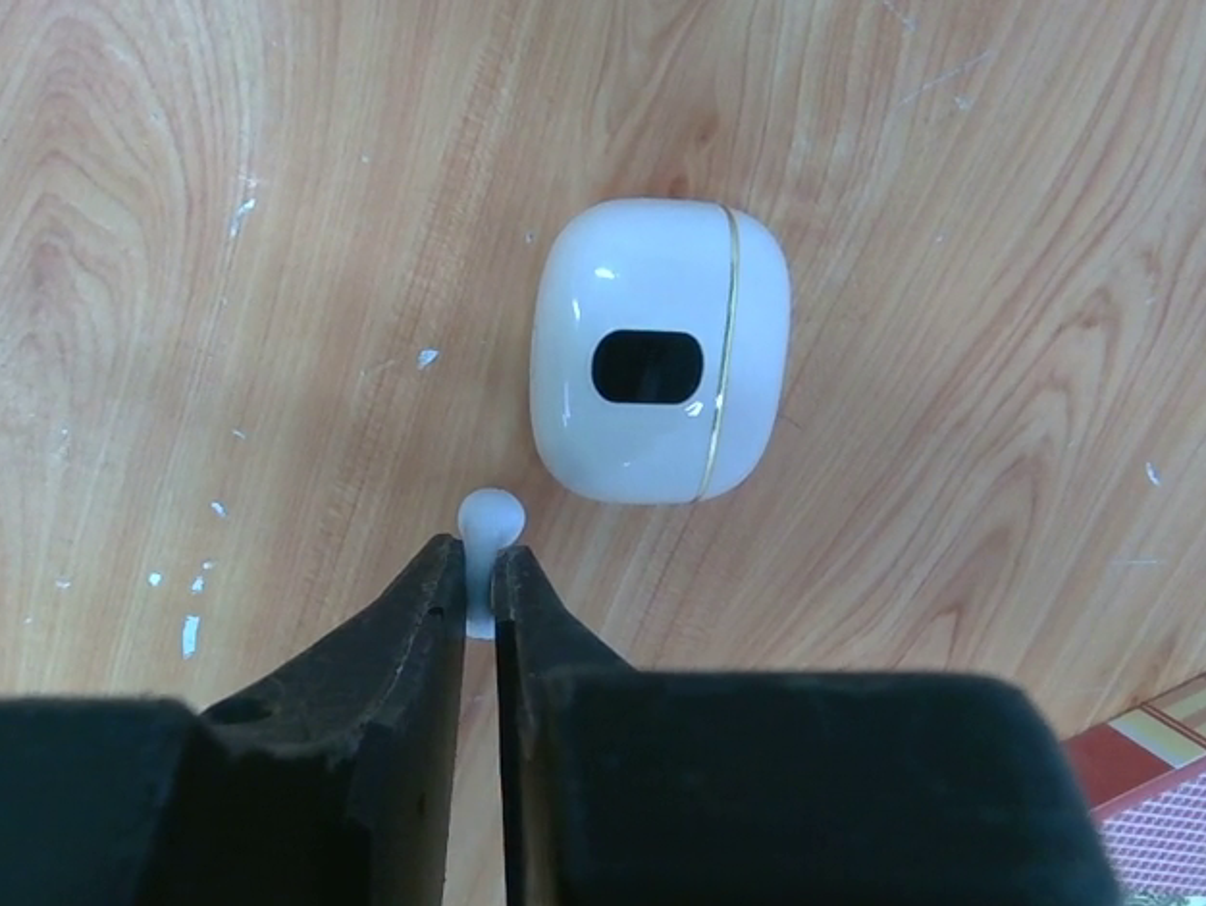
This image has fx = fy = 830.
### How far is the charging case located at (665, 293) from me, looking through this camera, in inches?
About 5.3 inches from the camera.

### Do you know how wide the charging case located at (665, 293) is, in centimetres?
4.5 centimetres or so.

